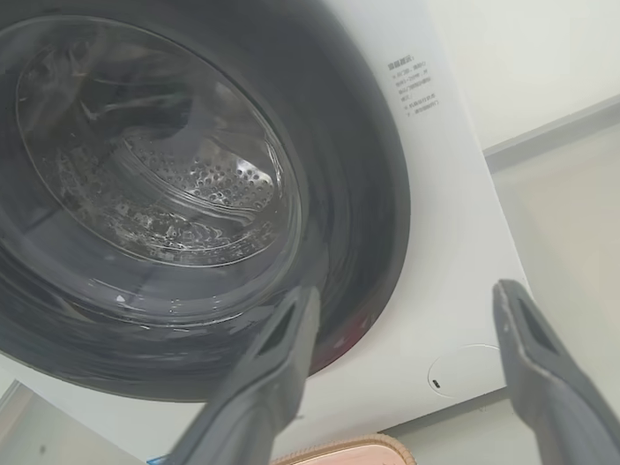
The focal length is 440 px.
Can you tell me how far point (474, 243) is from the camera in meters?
0.410

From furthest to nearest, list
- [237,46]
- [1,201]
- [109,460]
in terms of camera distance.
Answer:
[109,460]
[1,201]
[237,46]

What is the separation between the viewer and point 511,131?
0.925 meters

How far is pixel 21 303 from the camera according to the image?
47.3cm

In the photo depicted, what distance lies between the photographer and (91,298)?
19.08 inches

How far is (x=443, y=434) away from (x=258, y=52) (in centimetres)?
51.9

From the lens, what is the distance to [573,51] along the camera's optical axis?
83.2 cm

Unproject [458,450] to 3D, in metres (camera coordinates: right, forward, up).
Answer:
(0.190, 0.526, -0.285)

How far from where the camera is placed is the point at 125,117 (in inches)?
15.96

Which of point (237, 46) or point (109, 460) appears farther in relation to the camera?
point (109, 460)

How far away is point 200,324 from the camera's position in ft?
1.638

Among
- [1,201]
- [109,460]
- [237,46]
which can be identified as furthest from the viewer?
[109,460]

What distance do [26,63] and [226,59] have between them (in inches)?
6.05

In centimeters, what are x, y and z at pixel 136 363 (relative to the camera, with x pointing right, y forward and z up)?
(-18.4, 50.6, -14.2)

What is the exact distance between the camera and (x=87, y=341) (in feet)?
1.638

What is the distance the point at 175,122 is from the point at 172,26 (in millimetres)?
103

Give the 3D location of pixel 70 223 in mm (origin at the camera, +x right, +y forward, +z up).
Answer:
(-219, 458, 7)

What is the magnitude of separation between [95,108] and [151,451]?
46.0 centimetres

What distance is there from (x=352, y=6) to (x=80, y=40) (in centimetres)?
19.7

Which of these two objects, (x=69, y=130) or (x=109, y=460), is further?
(x=109, y=460)

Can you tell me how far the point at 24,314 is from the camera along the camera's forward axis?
1.552ft

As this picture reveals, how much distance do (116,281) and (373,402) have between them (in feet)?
1.081
